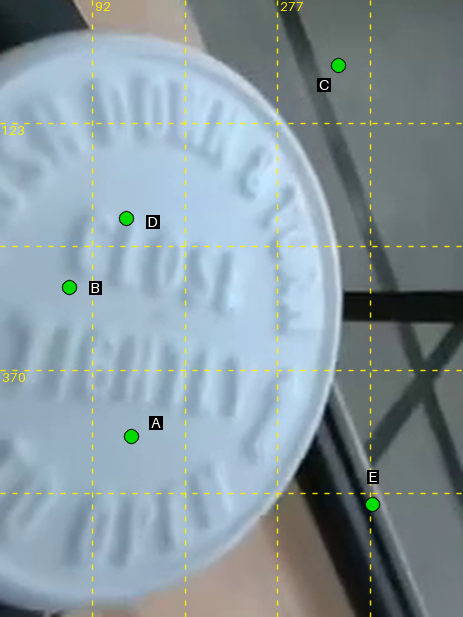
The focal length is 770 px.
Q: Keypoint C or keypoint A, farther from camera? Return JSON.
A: {"estimate": "keypoint C"}
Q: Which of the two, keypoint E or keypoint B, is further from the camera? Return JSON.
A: {"estimate": "keypoint E"}
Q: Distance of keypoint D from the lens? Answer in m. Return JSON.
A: {"estimate_m": 0.065}
